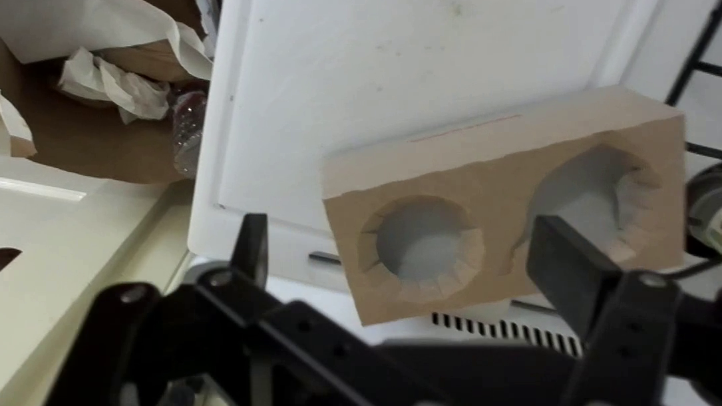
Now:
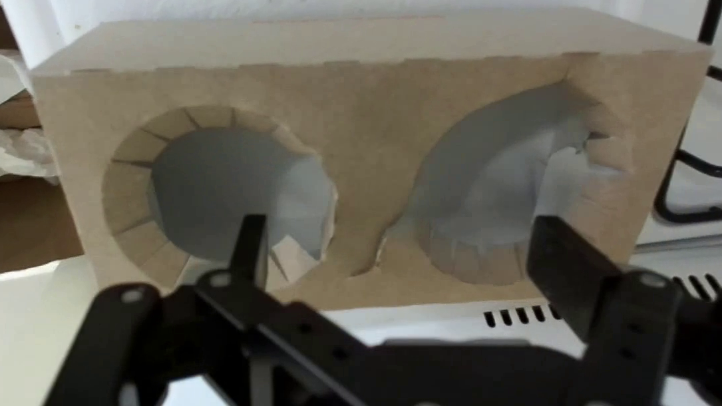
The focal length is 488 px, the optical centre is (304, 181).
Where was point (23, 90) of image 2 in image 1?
[150, 43]
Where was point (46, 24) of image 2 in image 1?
[245, 12]
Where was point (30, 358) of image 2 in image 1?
[66, 244]
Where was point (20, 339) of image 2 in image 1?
[60, 228]
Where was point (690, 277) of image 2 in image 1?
hidden
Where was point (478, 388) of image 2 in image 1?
on the gripper
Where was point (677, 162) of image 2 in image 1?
hidden
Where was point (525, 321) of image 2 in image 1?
[458, 331]
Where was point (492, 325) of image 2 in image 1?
[434, 325]
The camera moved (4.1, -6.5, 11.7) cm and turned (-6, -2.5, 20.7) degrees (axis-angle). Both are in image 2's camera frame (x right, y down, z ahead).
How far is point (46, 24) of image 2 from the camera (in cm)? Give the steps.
Match in image 1: (245, 12)
Lens distortion: small
Corrected for the turn = (245, 12) rotated by (6, 2.5, -20.7) degrees = (197, -15)
Disparity in x = 197 - 46 = 151 px
Pixels from centre = 197 - 304 = -107 px
Depth = (focal length * move right - pixels from centre * move ahead) / disparity = (488 * 4.1 - (-107) * 11.7) / 151 = (2000.8 - (-1251.9)) / 151 = 3252.7 / 151 = 21.5 cm
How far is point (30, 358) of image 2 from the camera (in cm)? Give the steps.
Match in image 1: (66, 244)
Lens distortion: small
Corrected for the turn = (66, 244) rotated by (6, 2.5, -20.7) degrees = (122, 266)
Disparity in x = 122 - 30 = 92 px
Pixels from centre = 122 - 304 = -182 px
Depth = (focal length * move right - pixels from centre * move ahead) / disparity = (488 * 4.1 - (-182) * 11.7) / 92 = (2000.8 - (-2129.4)) / 92 = 4130.2 / 92 = 44.9 cm
